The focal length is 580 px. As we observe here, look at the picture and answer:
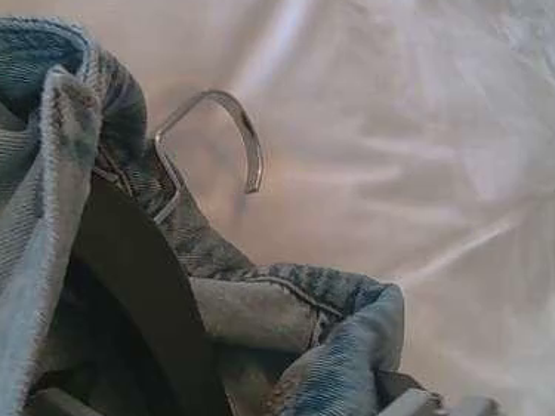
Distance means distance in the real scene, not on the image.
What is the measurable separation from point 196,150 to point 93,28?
0.065 meters

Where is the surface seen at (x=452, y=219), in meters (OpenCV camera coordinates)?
(0.110, 0.008, 0.391)

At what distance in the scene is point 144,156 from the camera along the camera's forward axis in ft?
0.733

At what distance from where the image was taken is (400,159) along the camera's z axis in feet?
1.219

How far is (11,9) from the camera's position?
0.211 meters

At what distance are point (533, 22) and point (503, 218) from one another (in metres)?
0.499

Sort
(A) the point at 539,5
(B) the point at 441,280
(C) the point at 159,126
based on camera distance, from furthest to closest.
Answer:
(A) the point at 539,5
(B) the point at 441,280
(C) the point at 159,126

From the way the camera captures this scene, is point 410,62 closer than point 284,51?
No

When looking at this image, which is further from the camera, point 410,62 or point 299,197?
point 410,62

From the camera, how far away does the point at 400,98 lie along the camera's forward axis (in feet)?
1.348

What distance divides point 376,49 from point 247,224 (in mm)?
211

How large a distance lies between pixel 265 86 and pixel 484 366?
0.205 meters

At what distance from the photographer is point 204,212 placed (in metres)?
0.243

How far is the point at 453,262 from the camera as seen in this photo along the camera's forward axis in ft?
1.214

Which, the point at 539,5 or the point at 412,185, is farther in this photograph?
the point at 539,5

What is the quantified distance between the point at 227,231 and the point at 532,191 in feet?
1.186

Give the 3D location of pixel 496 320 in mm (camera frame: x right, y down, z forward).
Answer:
(140, 73, 392)

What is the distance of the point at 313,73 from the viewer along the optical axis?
33.3 centimetres

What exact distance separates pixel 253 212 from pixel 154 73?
0.245ft

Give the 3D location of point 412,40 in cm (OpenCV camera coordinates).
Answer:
(10.4, -13.2, 48.6)

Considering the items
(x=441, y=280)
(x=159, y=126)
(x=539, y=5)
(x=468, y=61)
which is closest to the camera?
(x=159, y=126)

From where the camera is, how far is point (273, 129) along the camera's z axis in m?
0.290

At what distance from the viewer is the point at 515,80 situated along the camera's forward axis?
2.111 ft
